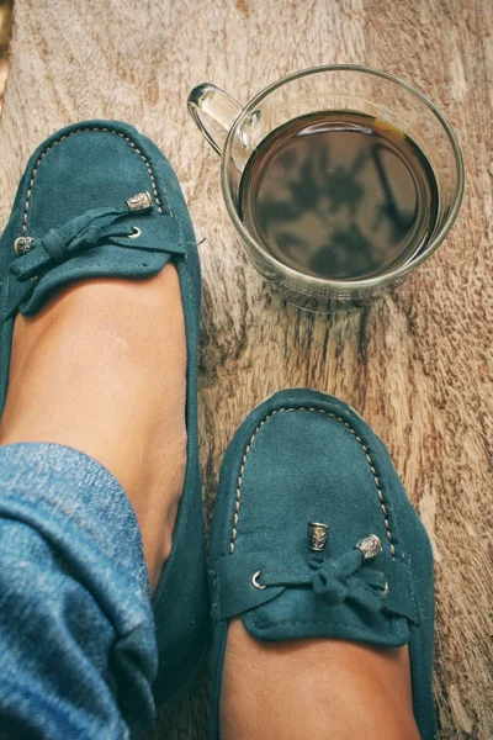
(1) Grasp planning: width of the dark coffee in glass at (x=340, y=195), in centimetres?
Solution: 7.6cm
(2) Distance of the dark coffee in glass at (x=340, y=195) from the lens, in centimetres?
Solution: 38.5cm
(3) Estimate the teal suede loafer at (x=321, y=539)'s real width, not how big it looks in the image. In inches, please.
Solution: 3.5in
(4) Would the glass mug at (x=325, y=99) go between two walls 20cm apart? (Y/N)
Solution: Y
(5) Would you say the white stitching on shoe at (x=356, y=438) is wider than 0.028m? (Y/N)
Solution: Y
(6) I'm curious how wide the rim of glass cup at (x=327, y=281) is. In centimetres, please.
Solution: 8.8cm
